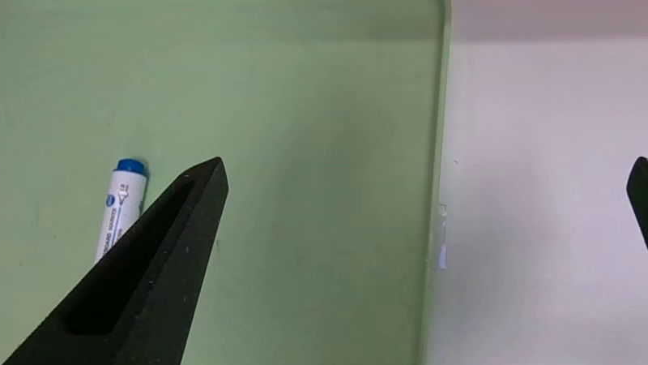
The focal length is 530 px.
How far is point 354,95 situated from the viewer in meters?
0.279

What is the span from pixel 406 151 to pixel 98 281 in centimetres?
19.0

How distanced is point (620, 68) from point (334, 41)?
148mm

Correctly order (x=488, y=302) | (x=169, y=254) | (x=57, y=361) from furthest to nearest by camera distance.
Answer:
(x=488, y=302) → (x=169, y=254) → (x=57, y=361)

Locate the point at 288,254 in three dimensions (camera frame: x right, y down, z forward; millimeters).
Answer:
(-17, 35, 260)

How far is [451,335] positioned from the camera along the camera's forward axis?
229 millimetres

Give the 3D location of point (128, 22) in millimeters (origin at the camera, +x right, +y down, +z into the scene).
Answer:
(-117, -97, 337)

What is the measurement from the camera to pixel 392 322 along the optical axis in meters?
0.236

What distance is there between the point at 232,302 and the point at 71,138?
0.143 metres

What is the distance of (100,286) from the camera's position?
0.090m

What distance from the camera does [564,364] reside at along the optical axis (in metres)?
0.212

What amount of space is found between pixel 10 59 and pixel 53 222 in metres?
0.120

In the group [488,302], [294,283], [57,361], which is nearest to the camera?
[57,361]

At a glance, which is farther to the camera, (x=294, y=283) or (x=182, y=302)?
(x=294, y=283)

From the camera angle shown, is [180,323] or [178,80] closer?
[180,323]

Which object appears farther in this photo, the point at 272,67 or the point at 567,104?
the point at 272,67

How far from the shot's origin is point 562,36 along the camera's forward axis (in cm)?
26.2

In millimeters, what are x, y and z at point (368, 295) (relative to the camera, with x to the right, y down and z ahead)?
(21, 53, 243)

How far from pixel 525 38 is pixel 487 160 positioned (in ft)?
0.232

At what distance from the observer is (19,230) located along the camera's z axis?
30.9 cm

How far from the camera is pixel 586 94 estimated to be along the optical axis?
0.248 m

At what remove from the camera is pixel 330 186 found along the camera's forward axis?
0.874 ft

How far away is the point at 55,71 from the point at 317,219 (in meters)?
0.196
